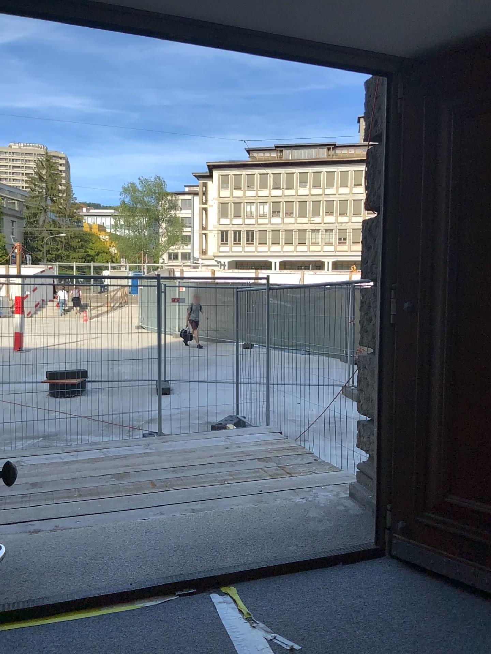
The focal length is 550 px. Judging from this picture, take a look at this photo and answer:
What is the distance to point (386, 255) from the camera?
3279mm

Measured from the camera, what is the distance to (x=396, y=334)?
3199mm

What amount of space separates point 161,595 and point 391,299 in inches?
81.3

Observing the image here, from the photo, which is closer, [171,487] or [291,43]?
[291,43]

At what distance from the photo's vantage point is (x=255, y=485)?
4359mm

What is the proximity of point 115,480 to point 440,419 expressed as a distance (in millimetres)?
2661

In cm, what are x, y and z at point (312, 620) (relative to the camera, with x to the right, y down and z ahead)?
(33, 145, 263)

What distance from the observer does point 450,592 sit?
287 cm

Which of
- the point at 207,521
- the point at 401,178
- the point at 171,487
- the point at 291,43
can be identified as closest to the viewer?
the point at 291,43

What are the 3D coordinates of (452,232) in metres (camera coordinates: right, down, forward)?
(1.10, -0.46, 2.89)

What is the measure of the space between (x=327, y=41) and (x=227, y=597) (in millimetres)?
2963

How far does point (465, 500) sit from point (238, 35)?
8.88 ft

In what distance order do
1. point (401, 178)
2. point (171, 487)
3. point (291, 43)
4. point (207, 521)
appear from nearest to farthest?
1. point (291, 43)
2. point (401, 178)
3. point (207, 521)
4. point (171, 487)

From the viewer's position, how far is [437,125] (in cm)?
295

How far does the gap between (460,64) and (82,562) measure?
134 inches

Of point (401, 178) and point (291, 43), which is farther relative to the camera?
point (401, 178)

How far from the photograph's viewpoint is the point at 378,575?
9.99 ft

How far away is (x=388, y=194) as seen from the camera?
3205 millimetres

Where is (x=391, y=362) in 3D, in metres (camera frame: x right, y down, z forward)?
(0.88, 0.26, 3.25)

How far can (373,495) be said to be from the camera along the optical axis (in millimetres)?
3523

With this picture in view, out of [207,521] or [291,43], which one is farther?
[207,521]

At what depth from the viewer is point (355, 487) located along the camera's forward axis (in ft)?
13.6

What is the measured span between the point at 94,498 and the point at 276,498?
1352 millimetres
